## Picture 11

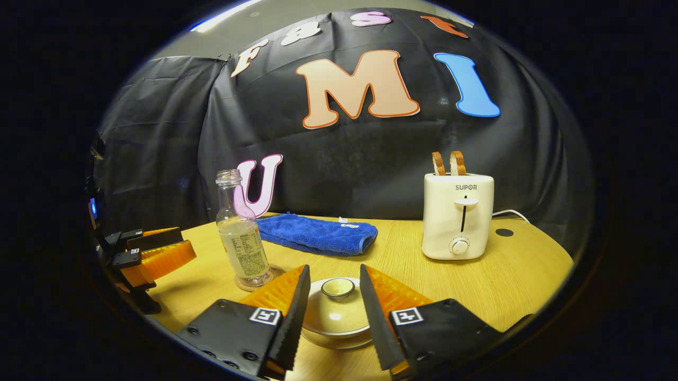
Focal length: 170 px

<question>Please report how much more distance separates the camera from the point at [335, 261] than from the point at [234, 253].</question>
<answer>12.6 centimetres</answer>
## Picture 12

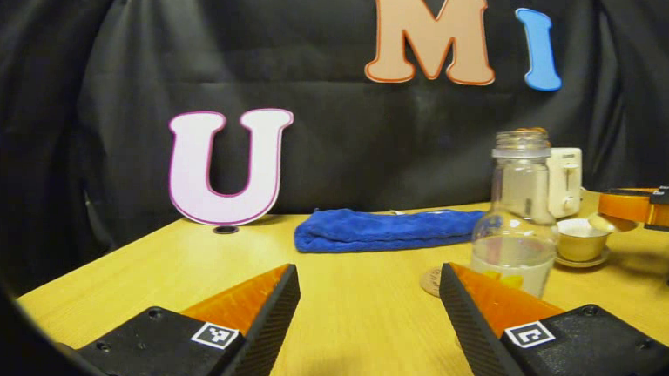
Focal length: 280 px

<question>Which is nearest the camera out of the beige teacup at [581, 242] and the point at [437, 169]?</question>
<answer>the beige teacup at [581, 242]</answer>
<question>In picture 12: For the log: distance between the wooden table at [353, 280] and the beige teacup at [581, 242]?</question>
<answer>29.0 centimetres</answer>
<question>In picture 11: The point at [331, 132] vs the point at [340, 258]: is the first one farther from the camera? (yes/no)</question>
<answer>yes</answer>
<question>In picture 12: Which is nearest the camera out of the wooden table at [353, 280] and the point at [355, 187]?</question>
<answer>the wooden table at [353, 280]</answer>
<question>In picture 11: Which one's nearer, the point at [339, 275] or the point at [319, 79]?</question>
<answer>the point at [339, 275]</answer>
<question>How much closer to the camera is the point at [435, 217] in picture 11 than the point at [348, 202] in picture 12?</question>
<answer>42.0 centimetres</answer>
